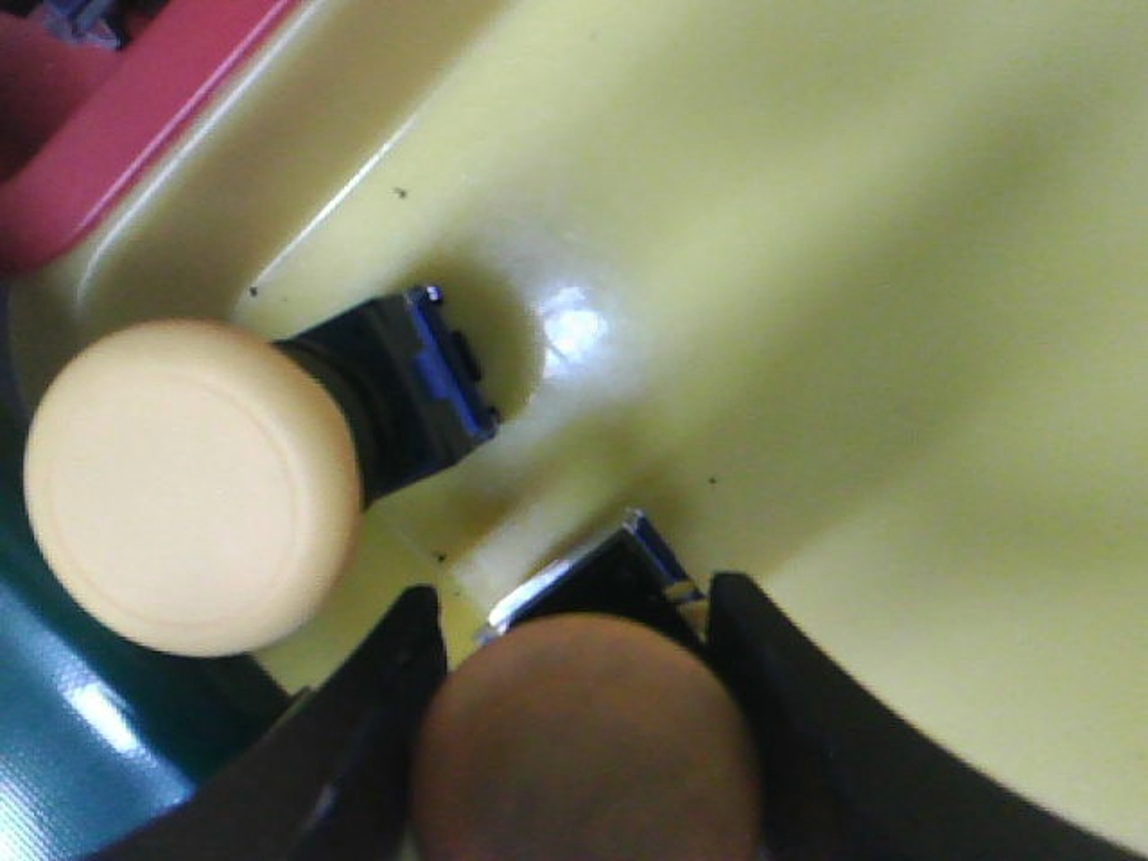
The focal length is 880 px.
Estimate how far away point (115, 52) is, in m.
0.168
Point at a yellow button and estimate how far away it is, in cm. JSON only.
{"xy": [192, 492], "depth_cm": 9.7}
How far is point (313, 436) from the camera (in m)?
0.096
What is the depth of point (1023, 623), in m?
0.167
